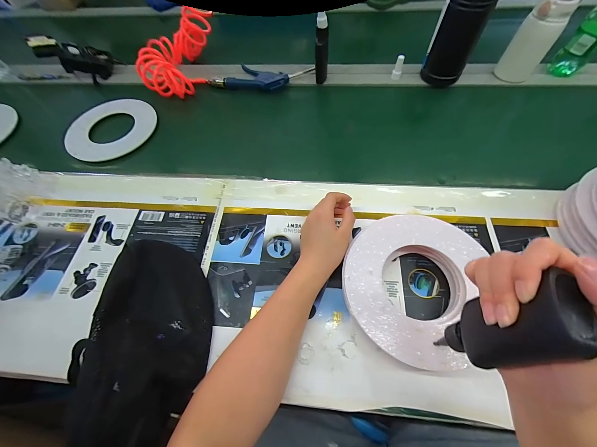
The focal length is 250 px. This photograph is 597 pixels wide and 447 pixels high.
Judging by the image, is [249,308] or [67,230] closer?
[249,308]

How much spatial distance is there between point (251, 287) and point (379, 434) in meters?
0.393

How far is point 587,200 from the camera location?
351mm

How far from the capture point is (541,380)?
0.566 feet

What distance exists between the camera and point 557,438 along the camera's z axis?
0.184m

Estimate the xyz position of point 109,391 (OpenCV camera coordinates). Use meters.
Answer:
(-0.182, 0.162, 0.245)

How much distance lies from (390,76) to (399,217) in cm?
42.3

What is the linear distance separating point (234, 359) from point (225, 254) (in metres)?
0.169

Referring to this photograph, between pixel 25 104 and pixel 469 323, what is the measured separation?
1.212 m

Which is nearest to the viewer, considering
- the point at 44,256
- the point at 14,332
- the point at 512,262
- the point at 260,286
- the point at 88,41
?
the point at 512,262

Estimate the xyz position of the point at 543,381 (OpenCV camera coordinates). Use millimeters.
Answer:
(165, 107, 171)

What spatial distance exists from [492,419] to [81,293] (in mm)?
573

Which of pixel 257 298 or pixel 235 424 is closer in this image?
pixel 235 424

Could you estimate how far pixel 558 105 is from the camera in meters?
0.535

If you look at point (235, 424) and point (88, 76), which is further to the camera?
point (88, 76)

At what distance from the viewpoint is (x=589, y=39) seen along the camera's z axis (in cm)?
51.9

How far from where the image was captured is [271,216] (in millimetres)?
440

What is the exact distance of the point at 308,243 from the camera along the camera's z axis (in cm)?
36.1

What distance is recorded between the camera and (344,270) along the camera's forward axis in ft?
1.118

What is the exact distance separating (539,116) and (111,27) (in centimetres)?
153.8

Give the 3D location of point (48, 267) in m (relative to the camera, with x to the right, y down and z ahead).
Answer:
(-0.415, 0.073, 0.422)

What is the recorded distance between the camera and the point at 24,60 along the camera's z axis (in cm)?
72.7

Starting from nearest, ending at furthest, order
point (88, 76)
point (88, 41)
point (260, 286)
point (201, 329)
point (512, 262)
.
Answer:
point (512, 262) → point (201, 329) → point (260, 286) → point (88, 76) → point (88, 41)
